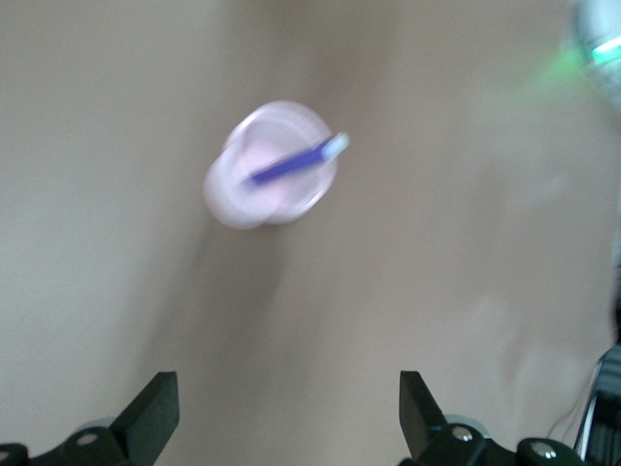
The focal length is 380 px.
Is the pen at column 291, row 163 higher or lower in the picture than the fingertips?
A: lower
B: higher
B: higher

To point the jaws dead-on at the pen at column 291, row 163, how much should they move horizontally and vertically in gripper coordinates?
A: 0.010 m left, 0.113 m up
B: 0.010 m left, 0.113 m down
A: 0.010 m left, 0.113 m up

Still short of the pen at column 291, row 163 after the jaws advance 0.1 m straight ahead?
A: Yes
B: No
A: Yes

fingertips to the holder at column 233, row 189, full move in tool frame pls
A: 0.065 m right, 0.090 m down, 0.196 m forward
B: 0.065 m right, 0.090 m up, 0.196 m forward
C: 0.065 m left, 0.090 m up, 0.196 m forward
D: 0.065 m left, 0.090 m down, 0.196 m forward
C: 0.065 m left, 0.090 m up, 0.196 m forward

